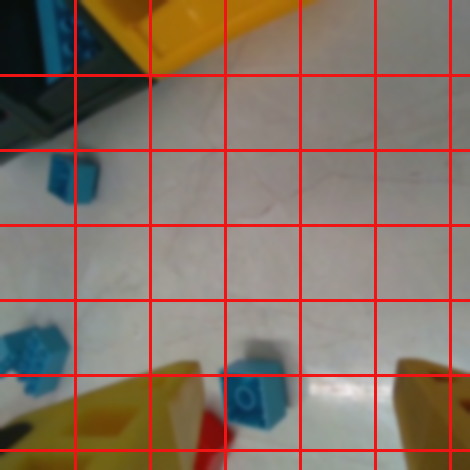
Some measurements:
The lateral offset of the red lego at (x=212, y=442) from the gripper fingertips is 2.0 inches to the left.
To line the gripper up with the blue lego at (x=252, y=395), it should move 0.9 inches to the left and 4.0 inches down.
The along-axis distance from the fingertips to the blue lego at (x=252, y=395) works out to 3.4 inches.
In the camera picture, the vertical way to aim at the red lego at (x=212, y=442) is down.
